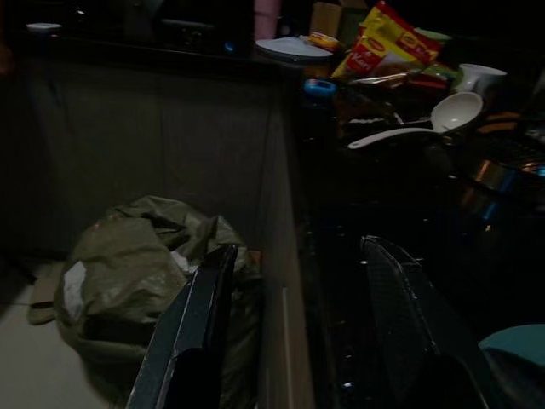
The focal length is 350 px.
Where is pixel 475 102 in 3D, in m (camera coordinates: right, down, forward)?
(0.343, -0.160, 0.586)

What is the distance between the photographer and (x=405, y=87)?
33.39 inches

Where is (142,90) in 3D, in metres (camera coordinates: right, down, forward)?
(-0.355, -0.288, 0.935)

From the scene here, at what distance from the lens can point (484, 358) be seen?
0.07 meters

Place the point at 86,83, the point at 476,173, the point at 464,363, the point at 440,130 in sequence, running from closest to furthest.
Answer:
1. the point at 464,363
2. the point at 476,173
3. the point at 440,130
4. the point at 86,83

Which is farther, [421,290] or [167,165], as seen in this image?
[167,165]

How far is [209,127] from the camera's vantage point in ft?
3.30

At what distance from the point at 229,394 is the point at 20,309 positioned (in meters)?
0.78

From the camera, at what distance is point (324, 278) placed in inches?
9.62

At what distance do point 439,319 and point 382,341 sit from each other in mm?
21

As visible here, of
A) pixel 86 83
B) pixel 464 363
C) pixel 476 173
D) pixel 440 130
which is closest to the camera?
pixel 464 363

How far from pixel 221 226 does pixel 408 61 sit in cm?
65.2

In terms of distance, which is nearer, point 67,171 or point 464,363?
point 464,363

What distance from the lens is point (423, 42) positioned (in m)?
0.76

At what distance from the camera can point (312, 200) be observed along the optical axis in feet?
1.10

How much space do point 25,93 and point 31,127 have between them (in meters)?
0.10

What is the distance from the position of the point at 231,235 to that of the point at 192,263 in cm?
19.7

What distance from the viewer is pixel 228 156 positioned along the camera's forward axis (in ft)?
3.48

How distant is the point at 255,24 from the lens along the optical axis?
1.09m

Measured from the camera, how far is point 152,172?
108.1 cm

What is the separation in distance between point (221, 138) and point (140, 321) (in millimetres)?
543

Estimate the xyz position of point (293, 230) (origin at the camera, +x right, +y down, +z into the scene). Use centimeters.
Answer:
(2.0, 3.4, 35.6)

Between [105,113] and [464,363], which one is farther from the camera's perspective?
[105,113]
